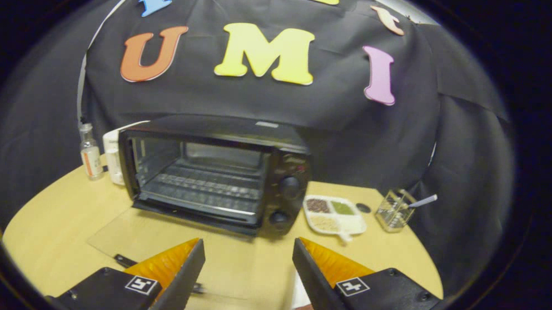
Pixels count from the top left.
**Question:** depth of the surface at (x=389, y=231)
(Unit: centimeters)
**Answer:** I'd estimate 36.9 centimeters.

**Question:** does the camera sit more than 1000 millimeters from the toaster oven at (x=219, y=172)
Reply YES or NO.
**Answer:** NO.

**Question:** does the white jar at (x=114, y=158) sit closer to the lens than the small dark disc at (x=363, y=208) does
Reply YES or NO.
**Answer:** YES.

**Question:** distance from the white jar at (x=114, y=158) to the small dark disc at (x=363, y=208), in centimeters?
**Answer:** Just about 70.5 centimeters.

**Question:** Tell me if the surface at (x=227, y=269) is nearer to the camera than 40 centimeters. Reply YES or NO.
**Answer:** YES.

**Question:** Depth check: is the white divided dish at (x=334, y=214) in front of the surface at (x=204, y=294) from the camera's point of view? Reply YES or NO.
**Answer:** NO.

